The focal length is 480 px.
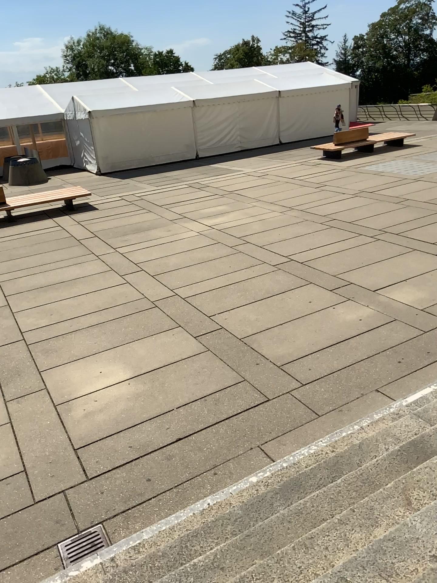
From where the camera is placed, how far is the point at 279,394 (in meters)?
4.57

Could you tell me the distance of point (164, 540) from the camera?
2902 mm

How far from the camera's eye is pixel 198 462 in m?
3.80

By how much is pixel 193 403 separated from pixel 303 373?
1.15 metres

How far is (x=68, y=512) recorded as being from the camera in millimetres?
3412

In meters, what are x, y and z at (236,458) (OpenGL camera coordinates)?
(0.15, -1.37, -3.82)

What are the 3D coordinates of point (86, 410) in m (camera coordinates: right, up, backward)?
(-1.22, -1.16, -4.50)

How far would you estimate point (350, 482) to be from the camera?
2.93 metres

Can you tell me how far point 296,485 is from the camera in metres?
3.19

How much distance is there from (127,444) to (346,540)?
215cm

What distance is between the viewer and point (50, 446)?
4.06 metres

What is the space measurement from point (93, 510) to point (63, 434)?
940 mm

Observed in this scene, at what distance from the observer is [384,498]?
8.59ft

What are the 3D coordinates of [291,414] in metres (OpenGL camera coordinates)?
(0.66, -1.15, -4.29)

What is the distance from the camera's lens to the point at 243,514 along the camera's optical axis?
9.78 ft
